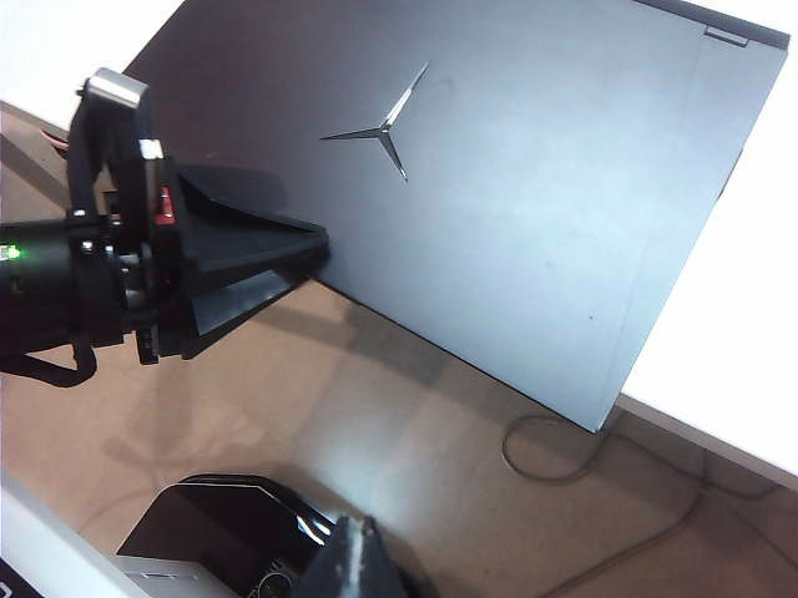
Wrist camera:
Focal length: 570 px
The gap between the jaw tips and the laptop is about 25.8 centimeters.
